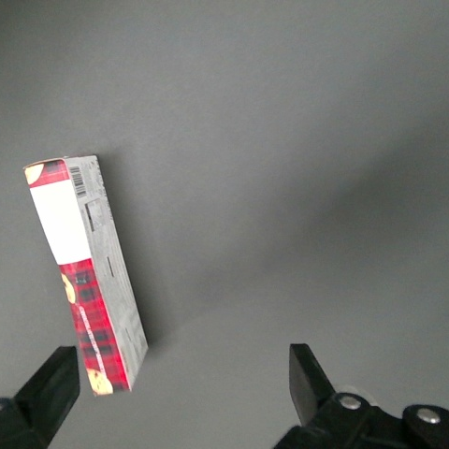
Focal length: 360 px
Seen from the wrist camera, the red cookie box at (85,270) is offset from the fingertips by 10 cm left.
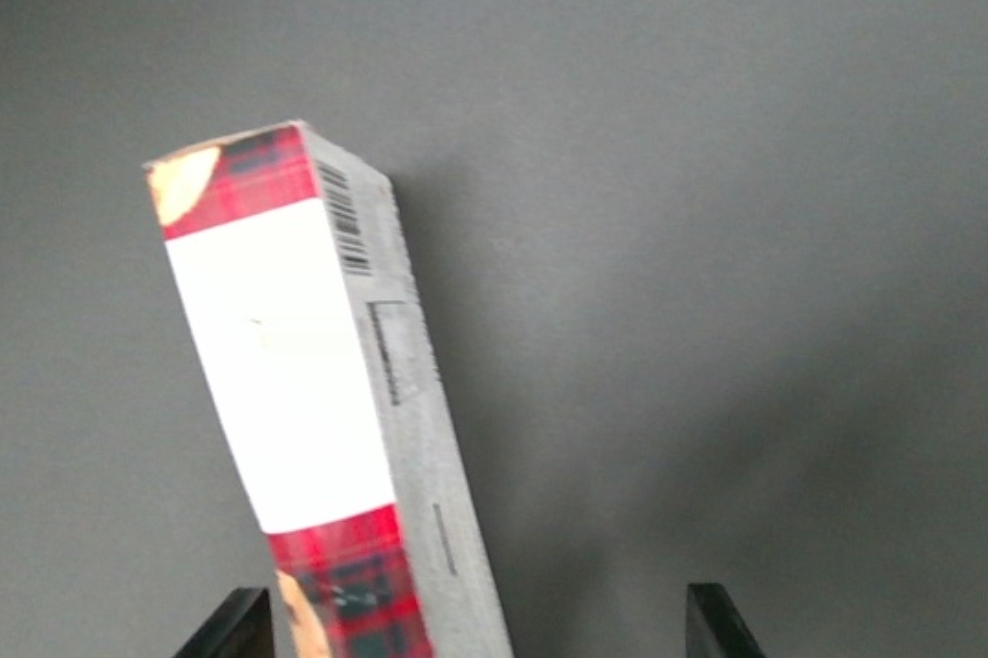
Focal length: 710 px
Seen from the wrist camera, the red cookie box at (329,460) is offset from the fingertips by 4 cm left.
